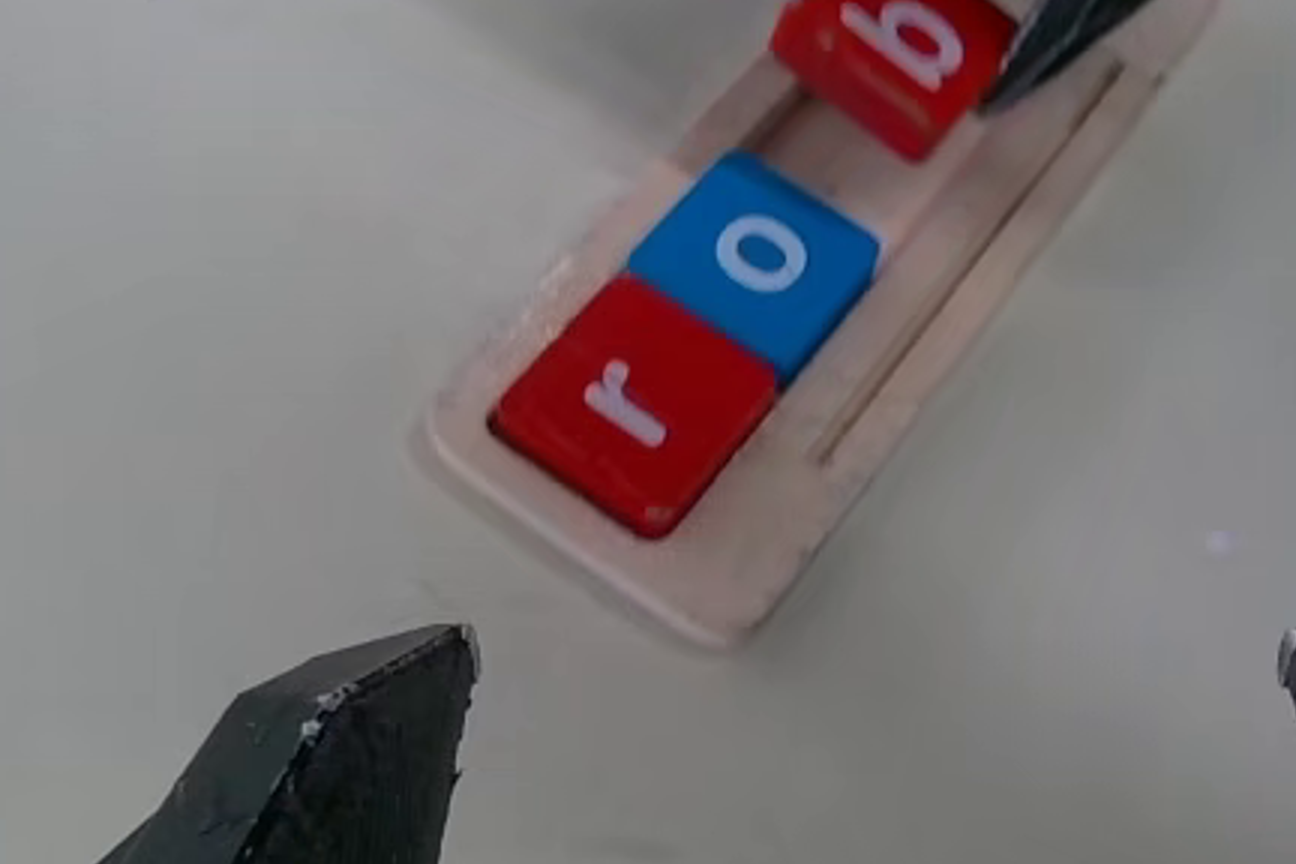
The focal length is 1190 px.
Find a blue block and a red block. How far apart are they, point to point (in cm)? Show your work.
Blue block: at (751, 250), depth ≈ 18.8 cm
Red block: at (889, 37), depth ≈ 18.1 cm
Gap across the image ≈ 3.8 cm
Depth gap = 18.8 - 18.1 = 0.7 cm
Total distance = √(gap across the image² + depth gap²) = √(3.8² + 0.7²) = 3.9 cm
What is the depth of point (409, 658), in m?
0.088
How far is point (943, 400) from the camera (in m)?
0.193
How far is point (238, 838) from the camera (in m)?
0.064
